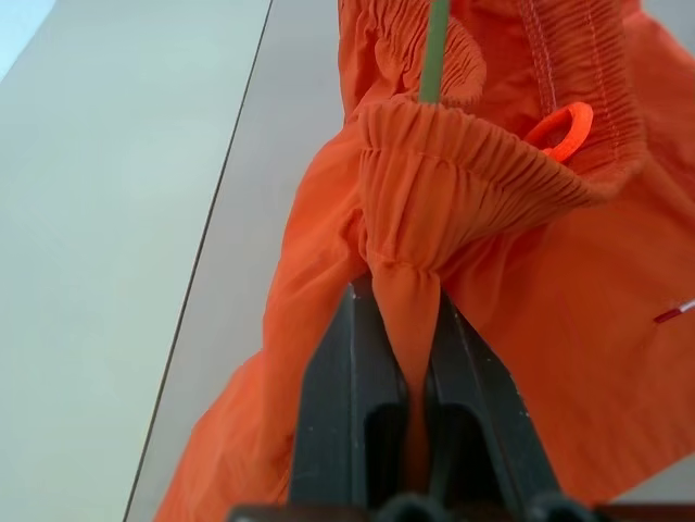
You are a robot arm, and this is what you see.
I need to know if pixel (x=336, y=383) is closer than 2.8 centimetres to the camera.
Nope.
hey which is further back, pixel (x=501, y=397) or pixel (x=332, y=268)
pixel (x=332, y=268)
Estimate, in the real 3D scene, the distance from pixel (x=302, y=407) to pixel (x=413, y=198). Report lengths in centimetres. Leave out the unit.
4
